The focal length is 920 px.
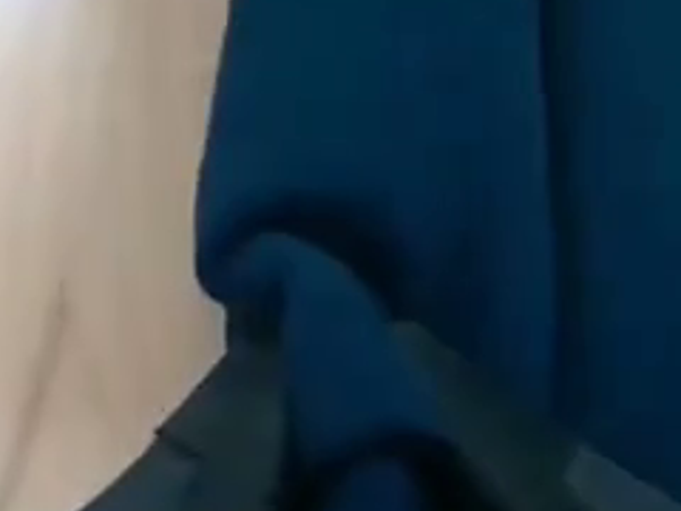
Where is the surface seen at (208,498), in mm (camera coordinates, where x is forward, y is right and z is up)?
(65, -9, -17)

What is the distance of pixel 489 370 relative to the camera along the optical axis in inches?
4.34

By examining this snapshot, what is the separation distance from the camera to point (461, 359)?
10.0 centimetres

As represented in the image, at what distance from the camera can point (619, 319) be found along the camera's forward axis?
0.116 m

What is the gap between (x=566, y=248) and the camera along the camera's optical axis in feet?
0.403

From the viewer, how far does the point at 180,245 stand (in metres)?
0.123

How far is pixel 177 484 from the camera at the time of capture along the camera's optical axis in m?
0.066

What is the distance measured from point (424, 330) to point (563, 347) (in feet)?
0.067

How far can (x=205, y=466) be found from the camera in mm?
69

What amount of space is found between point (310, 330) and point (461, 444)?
0.92 inches

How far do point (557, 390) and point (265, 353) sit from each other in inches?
1.48

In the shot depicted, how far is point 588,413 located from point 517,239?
2.4cm

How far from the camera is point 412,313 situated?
0.111 metres

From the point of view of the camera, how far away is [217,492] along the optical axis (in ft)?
0.215

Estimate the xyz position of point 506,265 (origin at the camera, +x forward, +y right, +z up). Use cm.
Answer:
(11.9, 2.1, -0.1)

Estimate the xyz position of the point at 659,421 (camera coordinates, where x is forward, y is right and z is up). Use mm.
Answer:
(109, 36, -19)
